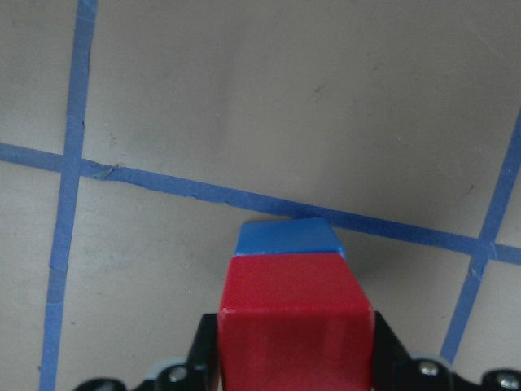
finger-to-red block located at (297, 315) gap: 3.9 centimeters
